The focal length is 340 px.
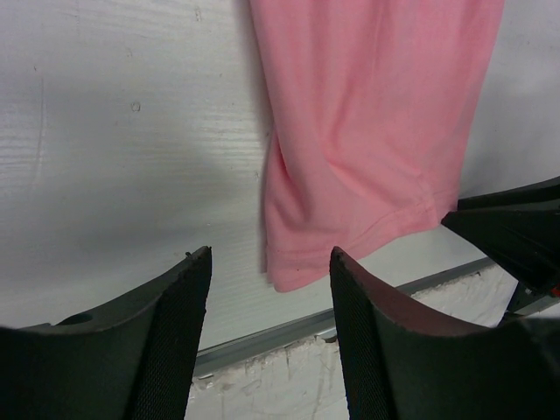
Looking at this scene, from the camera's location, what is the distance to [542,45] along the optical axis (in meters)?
0.268

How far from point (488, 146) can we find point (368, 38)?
0.165m

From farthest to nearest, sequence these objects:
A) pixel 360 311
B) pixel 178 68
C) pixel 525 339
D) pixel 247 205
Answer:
pixel 247 205 → pixel 178 68 → pixel 360 311 → pixel 525 339

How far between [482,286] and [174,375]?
361mm

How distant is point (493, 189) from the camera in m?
0.314

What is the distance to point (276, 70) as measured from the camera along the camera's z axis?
16.5 cm

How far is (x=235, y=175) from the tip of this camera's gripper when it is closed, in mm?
56

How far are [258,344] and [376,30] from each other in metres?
0.208

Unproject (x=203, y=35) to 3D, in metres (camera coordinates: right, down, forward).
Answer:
(-0.035, -0.076, 0.146)

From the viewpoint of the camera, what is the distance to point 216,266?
0.193 metres

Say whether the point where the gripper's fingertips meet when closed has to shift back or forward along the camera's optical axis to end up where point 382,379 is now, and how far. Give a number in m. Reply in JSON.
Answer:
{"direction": "back", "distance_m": 0.073}

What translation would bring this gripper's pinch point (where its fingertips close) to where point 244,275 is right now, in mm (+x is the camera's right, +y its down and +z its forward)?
(-17, 13, 58)

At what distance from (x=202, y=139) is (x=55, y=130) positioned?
59 mm

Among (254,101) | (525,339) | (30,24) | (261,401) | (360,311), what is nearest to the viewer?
(525,339)

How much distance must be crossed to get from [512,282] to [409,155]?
268 millimetres

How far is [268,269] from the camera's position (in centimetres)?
21.0

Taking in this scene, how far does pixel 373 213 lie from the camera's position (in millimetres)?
236

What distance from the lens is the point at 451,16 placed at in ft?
0.686

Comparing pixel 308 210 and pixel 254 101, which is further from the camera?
pixel 308 210

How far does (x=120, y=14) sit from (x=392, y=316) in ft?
0.466

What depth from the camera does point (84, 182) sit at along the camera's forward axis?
144mm

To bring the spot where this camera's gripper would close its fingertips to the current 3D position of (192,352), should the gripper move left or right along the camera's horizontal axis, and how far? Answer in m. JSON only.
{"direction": "left", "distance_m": 0.024}

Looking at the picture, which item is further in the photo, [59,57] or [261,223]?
[261,223]

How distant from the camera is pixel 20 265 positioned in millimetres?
144

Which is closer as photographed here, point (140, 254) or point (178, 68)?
point (178, 68)

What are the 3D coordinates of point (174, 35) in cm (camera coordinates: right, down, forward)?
(-4.6, -7.4, 14.0)

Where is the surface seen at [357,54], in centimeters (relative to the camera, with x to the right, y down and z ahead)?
(3.9, -8.6, 18.5)
